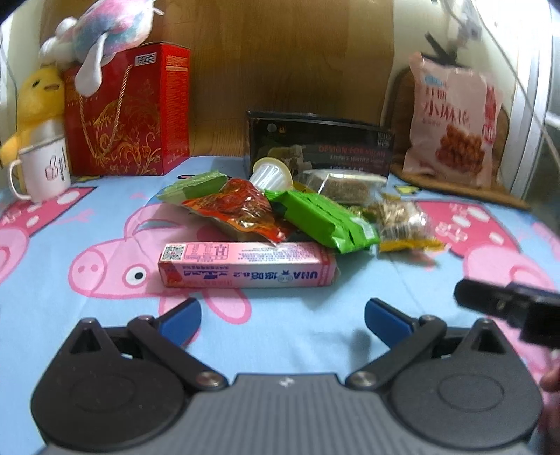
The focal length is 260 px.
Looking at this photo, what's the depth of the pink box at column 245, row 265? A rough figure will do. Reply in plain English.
Around 16 centimeters.
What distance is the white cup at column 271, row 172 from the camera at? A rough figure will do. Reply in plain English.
Looks like 26 centimeters.
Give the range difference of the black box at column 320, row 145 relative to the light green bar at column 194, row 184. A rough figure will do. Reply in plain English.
Approximately 7 centimeters.
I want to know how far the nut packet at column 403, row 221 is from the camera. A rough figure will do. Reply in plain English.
Roughly 21 centimeters from the viewpoint.
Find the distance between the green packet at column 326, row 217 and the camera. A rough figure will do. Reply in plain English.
Approximately 17 centimeters.
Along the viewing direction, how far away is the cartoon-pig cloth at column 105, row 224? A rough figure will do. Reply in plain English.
22 centimeters from the camera.
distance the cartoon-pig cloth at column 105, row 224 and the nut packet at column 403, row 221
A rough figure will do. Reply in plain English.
Somewhere around 29 centimeters.
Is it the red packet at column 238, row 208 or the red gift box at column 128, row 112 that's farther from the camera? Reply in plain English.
That would be the red gift box.
